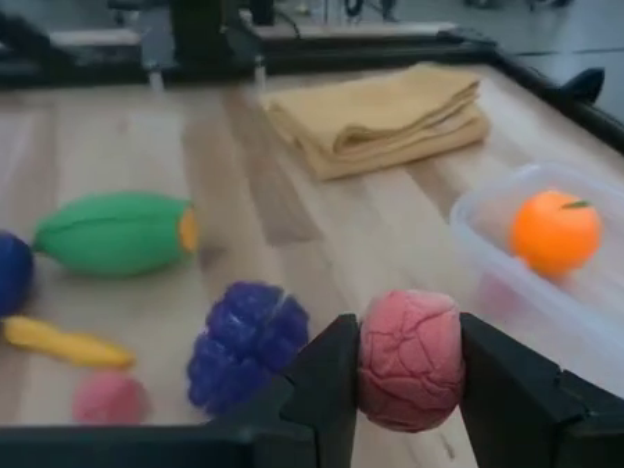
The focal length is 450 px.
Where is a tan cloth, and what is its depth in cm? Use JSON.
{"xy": [368, 124], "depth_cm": 36.9}
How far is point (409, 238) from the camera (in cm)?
32.0
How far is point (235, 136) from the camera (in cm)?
40.6
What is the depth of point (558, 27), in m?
3.887
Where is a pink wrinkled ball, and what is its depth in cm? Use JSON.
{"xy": [411, 372], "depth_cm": 9.0}
